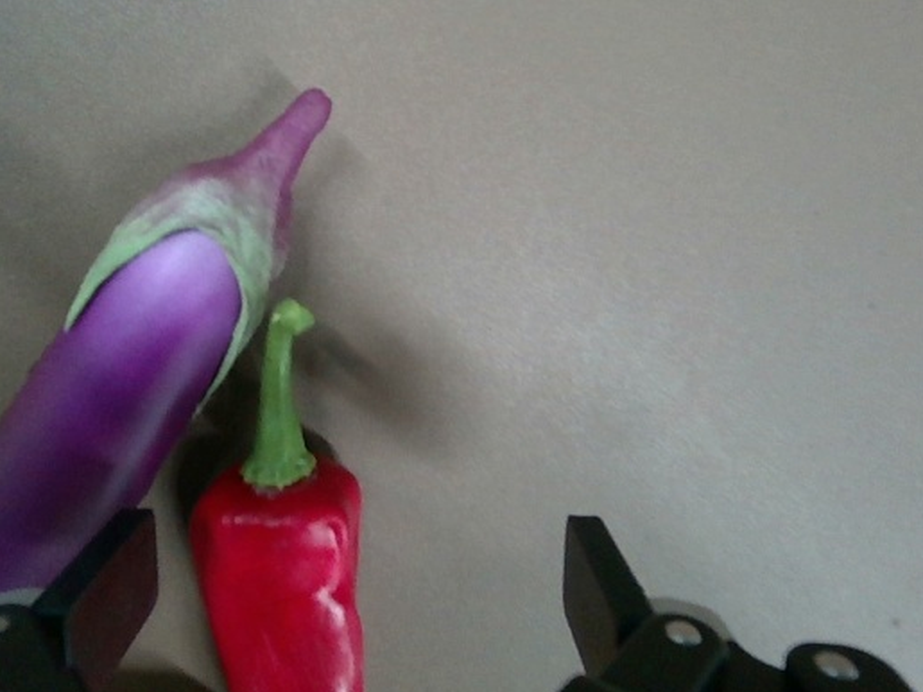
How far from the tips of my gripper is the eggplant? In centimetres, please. The eggplant sits 6.7 centimeters from the gripper's fingertips.
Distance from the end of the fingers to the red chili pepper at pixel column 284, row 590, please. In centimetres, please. The separation between the fingertips and the red chili pepper measures 2.0 centimeters.
